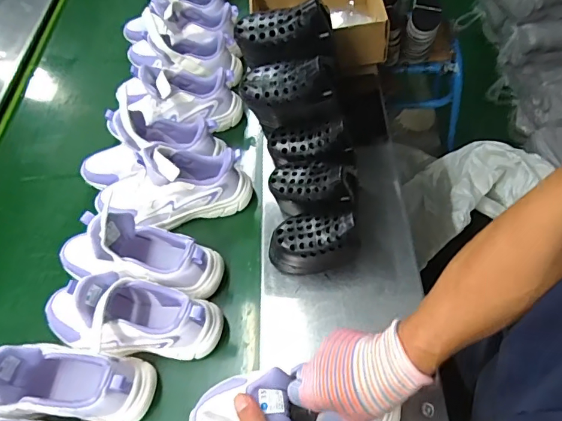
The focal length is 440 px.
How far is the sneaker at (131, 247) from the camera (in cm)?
66.3
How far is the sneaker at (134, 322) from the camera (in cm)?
61.1
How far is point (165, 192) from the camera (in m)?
0.68
